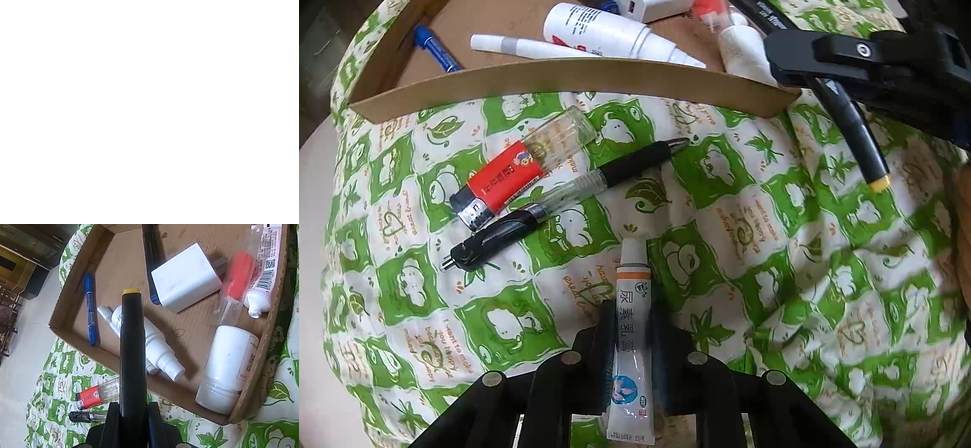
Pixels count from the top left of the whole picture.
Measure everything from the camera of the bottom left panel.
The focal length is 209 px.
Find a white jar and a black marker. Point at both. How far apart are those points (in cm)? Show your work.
White jar: pixel (227, 363), depth ≈ 12.7 cm
Black marker: pixel (132, 363), depth ≈ 11.6 cm
Offset across the image ≈ 6.2 cm
Depth offset = 12.7 - 11.6 = 1.1 cm
Total distance = √(offset across the image² + depth offset²) = √(6.2² + 1.1²) = 6.3 cm
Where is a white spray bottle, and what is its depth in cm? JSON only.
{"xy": [151, 342], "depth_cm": 18.2}
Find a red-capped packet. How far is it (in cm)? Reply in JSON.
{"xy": [239, 275], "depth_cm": 14.2}
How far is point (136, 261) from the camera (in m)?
0.261
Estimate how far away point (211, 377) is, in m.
0.135
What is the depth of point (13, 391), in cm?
219.9
